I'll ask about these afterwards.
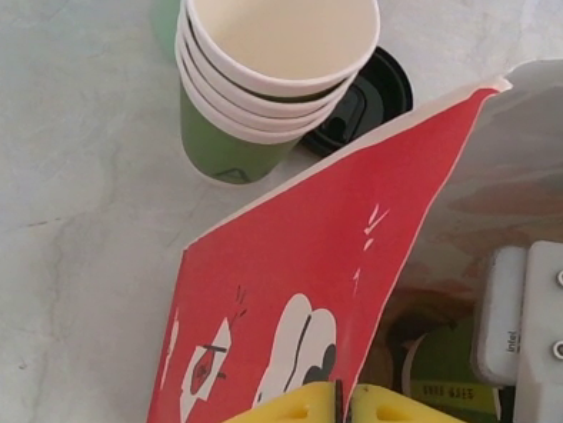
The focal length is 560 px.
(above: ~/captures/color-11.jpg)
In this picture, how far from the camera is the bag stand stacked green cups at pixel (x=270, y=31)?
approximately 316 millimetres

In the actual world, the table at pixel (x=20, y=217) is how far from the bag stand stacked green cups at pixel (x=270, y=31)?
approximately 182 millimetres

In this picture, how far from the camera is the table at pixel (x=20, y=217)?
approximately 345 millimetres

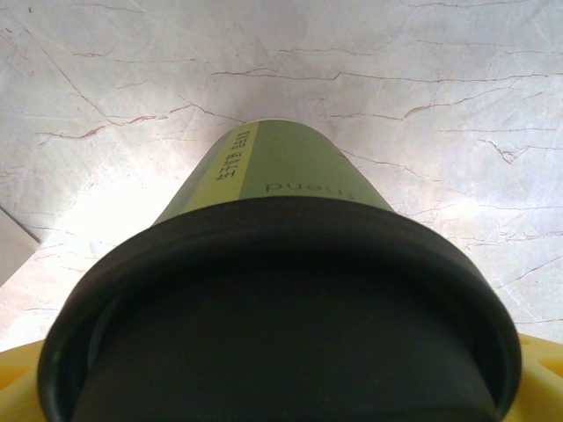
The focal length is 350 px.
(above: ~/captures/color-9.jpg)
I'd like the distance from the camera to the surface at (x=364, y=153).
approximately 156 millimetres

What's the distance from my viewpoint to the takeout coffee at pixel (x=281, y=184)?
approximately 71 millimetres

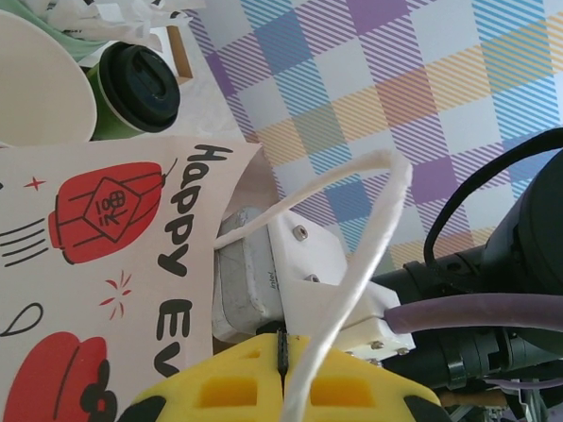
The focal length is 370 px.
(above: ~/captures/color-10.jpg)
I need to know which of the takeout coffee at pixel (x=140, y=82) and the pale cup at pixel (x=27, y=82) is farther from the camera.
the takeout coffee

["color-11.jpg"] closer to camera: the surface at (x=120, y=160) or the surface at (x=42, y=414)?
the surface at (x=42, y=414)

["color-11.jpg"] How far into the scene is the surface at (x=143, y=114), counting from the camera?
approximately 384 millimetres

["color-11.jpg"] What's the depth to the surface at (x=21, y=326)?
approximately 326 millimetres

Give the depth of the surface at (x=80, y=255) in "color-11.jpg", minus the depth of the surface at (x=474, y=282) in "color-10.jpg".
190 millimetres

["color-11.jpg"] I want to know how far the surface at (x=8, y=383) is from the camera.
approximately 315 millimetres

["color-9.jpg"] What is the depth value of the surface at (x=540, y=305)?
approximately 208 millimetres

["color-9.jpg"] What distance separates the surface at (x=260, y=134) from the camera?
approximately 120 millimetres

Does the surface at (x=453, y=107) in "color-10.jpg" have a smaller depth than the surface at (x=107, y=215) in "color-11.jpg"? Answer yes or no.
no

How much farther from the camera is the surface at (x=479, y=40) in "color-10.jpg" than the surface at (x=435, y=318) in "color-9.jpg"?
539 millimetres

